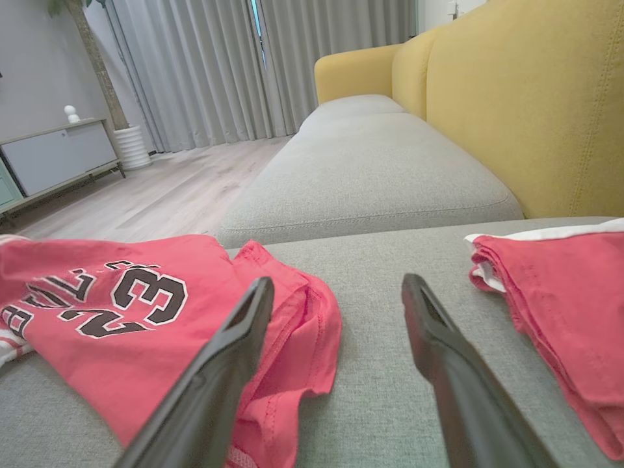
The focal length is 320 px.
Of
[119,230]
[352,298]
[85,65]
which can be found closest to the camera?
[352,298]

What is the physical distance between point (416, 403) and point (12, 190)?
2558 millimetres

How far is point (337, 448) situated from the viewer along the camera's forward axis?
0.507 ft

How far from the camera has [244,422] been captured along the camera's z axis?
0.515ft

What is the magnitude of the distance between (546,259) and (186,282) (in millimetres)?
278

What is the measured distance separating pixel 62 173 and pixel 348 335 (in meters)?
2.700

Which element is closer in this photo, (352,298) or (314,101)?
(352,298)

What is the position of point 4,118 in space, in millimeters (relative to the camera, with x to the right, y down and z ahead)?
(-2052, -771, 2243)

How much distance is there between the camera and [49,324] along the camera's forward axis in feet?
0.808

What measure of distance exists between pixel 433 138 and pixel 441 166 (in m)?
0.281

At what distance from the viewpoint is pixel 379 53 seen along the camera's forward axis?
8.006 ft

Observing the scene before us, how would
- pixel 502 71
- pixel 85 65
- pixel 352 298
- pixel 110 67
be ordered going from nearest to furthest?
pixel 352 298 → pixel 502 71 → pixel 85 65 → pixel 110 67

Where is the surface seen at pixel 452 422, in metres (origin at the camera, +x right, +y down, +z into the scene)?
(0.030, 0.040, 0.064)

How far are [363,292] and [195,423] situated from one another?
217 mm

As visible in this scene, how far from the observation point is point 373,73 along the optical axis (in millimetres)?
2481

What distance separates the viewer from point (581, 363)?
0.144 meters

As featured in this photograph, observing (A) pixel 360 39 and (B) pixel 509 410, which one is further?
(A) pixel 360 39

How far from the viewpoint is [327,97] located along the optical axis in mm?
2676

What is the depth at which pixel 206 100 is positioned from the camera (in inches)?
140.18

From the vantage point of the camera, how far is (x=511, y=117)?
596 mm

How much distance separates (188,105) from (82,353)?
12.615 feet

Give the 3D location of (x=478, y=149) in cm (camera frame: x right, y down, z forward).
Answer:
(40.7, -20.7, 77.6)

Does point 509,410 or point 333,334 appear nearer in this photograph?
point 509,410
